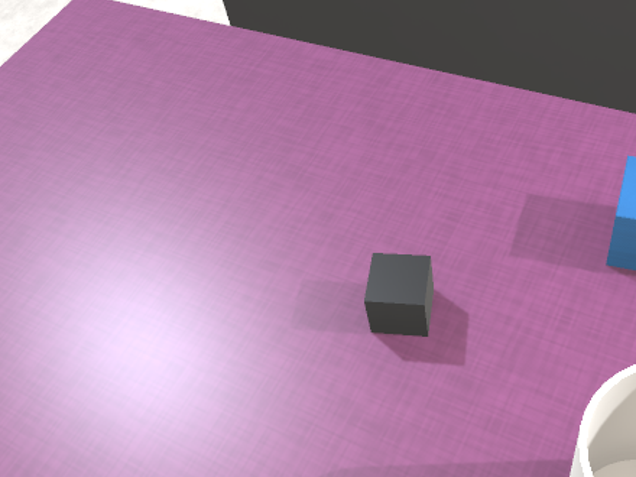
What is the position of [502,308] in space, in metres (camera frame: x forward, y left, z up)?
(0.475, -0.113, -0.043)

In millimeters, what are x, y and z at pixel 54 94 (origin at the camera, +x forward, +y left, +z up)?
(687, 233, 127)

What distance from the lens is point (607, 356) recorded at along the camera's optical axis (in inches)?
17.47

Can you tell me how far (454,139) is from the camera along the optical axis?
22.43 inches

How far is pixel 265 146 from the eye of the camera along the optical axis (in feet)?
1.967

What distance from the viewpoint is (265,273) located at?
523 mm

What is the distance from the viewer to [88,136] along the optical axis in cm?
64.3

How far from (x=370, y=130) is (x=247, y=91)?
0.119 meters

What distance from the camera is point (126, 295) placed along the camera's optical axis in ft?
1.745

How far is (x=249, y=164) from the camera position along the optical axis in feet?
1.938

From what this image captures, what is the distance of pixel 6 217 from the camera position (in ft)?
1.969

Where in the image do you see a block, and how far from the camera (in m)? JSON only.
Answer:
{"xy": [399, 294], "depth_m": 0.452}
